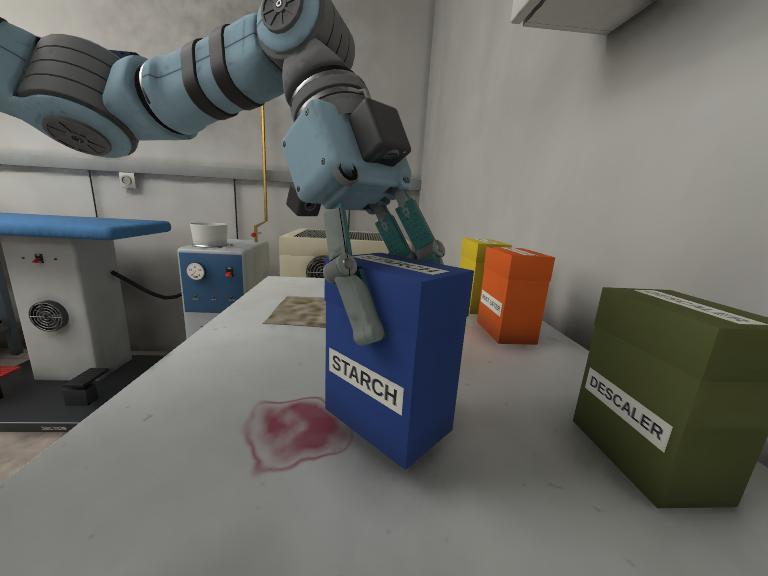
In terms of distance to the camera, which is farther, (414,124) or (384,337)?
(414,124)

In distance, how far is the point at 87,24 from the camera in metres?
1.665

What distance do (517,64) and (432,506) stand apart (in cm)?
91.5

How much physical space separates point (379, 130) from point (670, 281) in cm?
37.9

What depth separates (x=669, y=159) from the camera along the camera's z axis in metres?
0.373

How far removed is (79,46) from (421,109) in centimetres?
185.2

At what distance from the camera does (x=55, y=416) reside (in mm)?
1413

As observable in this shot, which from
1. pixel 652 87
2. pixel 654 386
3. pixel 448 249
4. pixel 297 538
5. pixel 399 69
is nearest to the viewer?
pixel 297 538

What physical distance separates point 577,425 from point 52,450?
1.389 feet

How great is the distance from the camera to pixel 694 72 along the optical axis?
1.142 feet

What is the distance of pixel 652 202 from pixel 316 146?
0.416 m

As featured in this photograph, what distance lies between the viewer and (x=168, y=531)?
18.2 centimetres

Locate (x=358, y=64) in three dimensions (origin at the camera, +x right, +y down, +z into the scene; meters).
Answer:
(-0.143, -1.251, 1.793)

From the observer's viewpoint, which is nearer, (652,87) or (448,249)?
(652,87)

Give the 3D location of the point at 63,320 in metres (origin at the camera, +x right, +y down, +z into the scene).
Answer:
(-1.555, 0.158, 1.554)

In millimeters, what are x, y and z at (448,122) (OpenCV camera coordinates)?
(276, -707, 1368)

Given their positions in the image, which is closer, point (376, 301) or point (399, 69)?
point (376, 301)

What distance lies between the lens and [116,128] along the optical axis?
0.307 m

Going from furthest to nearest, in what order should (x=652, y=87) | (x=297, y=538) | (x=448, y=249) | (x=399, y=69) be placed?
1. (x=399, y=69)
2. (x=448, y=249)
3. (x=652, y=87)
4. (x=297, y=538)

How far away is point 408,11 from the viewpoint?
1744 millimetres

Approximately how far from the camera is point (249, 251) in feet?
4.919

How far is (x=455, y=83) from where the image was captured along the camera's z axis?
1283 mm

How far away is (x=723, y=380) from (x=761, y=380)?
2.5cm
